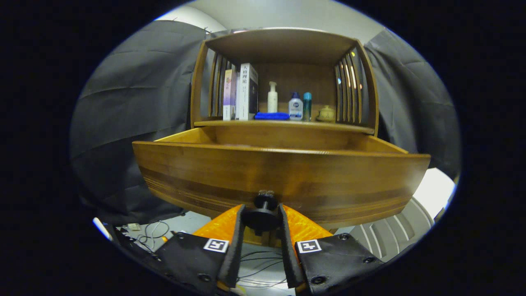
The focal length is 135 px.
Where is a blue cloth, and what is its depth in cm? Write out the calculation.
Pixel: (272, 117)
Endpoints: (254, 116), (289, 116)
Span in pixels = 289 - 254 = 35 px
Real span ≈ 13.5 cm
Depth = focal length · real span / span in pixels = 135 · 13.5 / 35 = 52.1 cm
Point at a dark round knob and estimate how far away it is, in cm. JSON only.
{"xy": [263, 216], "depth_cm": 11.2}
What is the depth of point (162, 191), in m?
0.185
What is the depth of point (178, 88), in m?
0.735
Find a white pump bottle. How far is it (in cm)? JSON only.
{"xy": [272, 97], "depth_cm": 53.1}
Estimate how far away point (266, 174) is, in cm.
13.8
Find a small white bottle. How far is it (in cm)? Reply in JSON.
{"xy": [295, 106], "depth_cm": 51.8}
